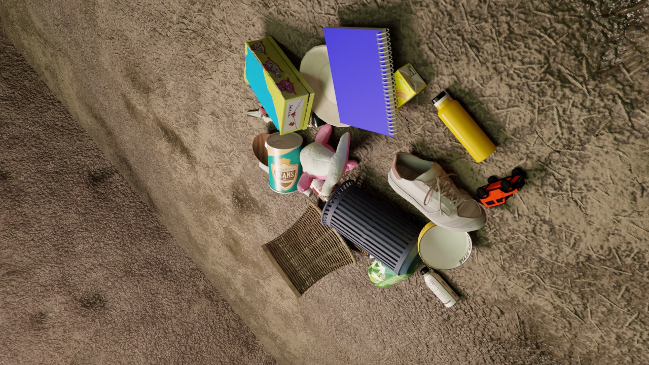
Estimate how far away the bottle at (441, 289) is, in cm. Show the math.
Edge pixels: (422, 268), (454, 304)
True size ≈ 12.6 cm
Size in pixels = √((454 − 422)² + (304 − 268)²) = 48 px
Focal length ≈ 470 px
Depth = focal length × true size ÷ size in pixels = 470 × 12.6 ÷ 48 = 123.4 cm
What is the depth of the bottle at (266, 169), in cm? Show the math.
Edge pixels: (258, 164), (310, 194)
True size ≈ 18.2 cm
Size in pixels = √((310 − 258)² + (194 − 164)²) = 60 px
Depth = focal length × true size ÷ size in pixels = 470 × 18.2 ÷ 60 = 142.6 cm
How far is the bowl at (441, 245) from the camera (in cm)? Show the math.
Edge pixels: (417, 245), (472, 245)
True size ≈ 12.3 cm
Size in pixels = 472 − 417 = 55 px
Depth = focal length × true size ÷ size in pixels = 470 × 12.3 ÷ 55 = 105.1 cm
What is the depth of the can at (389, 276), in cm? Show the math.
Edge pixels: (371, 262), (412, 275)
True size ≈ 11.6 cm
Size in pixels = √((412 − 371)² + (275 − 262)²) = 43 px
Depth = focal length × true size ÷ size in pixels = 470 × 11.6 ÷ 43 = 126.8 cm
